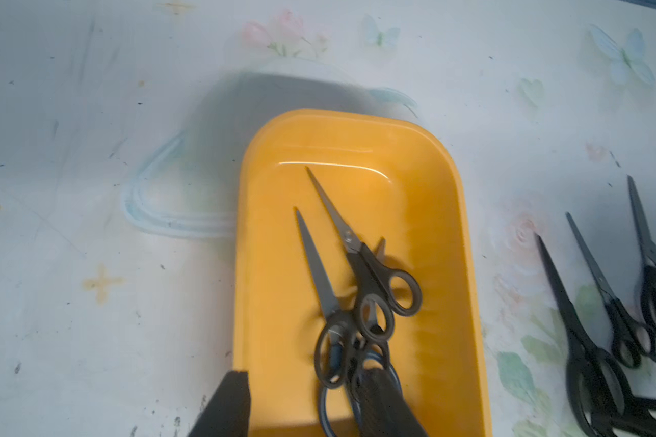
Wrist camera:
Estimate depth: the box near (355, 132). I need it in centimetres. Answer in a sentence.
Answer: As far as I can tell, the box near (355, 132) is 25.6 cm from the camera.
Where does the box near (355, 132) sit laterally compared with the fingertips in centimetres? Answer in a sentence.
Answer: For the fingers to line up with the box near (355, 132), the hand should shift 3.6 cm right.
